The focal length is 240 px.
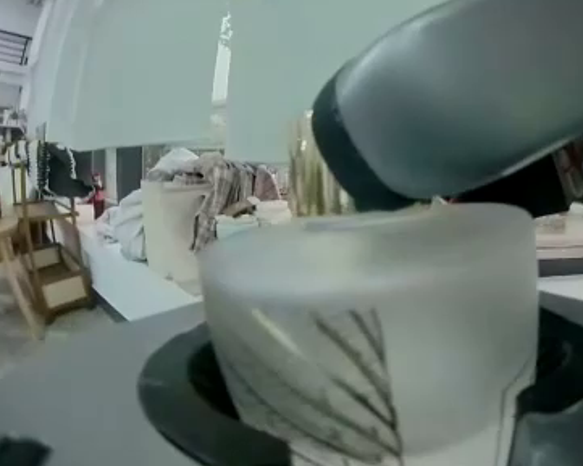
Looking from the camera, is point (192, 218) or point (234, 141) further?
point (234, 141)

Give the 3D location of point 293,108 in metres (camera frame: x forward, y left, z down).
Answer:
(0.626, 0.012, -0.334)

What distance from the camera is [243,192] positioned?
0.648m

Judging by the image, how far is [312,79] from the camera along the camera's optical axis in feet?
1.895

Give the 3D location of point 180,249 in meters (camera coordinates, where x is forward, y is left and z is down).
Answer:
(0.601, 0.259, 0.043)

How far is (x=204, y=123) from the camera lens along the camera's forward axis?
805 mm

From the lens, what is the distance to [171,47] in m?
0.863

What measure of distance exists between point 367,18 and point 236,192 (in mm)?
574

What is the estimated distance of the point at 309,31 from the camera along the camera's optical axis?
55.2 cm

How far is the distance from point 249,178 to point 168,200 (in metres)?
0.209

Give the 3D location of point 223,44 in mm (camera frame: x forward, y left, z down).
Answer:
(719, 284, -619)

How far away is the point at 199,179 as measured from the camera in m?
0.666

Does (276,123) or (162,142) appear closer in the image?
(276,123)

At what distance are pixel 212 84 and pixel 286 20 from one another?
1.084 feet

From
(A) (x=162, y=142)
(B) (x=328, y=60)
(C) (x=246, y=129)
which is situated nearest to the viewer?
(B) (x=328, y=60)

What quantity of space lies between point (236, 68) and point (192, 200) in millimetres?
454

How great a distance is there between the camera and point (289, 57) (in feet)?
1.966

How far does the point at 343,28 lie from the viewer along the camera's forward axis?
499 mm

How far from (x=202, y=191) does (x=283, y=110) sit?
30.2cm

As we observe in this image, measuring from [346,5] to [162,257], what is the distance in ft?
2.714

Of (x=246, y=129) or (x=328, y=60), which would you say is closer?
(x=328, y=60)

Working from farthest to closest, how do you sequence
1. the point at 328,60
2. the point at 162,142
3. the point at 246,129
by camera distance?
the point at 162,142 > the point at 246,129 > the point at 328,60

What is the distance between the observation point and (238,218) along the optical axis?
1.907 ft
